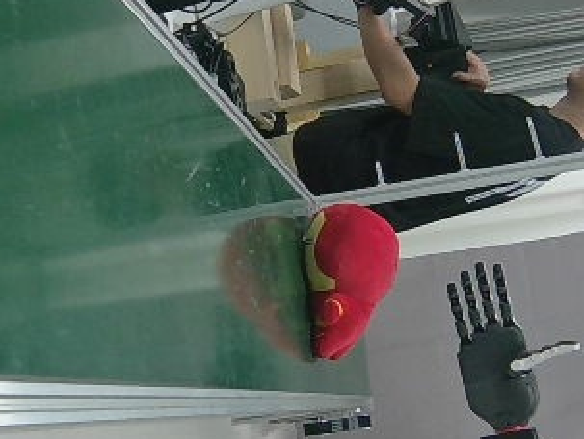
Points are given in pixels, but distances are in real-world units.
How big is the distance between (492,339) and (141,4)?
957mm

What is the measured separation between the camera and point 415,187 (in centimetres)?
180.4

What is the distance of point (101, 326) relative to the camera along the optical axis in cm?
46.0

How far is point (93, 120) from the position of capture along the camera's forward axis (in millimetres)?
493

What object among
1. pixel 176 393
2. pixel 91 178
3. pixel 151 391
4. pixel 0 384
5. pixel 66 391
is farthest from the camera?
pixel 176 393

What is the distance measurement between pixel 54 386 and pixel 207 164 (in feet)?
1.12

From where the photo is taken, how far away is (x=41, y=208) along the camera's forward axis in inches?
16.27

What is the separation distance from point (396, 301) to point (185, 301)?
1193mm

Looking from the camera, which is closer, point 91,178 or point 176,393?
point 91,178

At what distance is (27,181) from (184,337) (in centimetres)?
21.5

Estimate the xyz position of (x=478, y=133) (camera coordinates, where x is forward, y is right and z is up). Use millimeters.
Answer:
(1932, 404, 185)

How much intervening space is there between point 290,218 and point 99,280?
58.4cm

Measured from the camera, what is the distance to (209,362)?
63.6 centimetres

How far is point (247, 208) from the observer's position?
837 millimetres

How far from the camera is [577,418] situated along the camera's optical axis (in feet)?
5.46

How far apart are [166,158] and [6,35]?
216 millimetres

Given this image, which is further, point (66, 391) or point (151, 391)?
point (151, 391)

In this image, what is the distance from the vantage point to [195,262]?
25.26 inches

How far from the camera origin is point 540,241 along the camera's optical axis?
173.9 cm

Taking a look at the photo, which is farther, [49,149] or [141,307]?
[141,307]

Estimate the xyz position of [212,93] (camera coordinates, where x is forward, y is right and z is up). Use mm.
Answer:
(775, -69, 110)

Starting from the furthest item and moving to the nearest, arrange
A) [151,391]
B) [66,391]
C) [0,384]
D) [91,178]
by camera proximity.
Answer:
[151,391], [91,178], [66,391], [0,384]

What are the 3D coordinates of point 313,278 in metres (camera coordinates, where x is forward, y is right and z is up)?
(1.091, 0.026, -0.072)
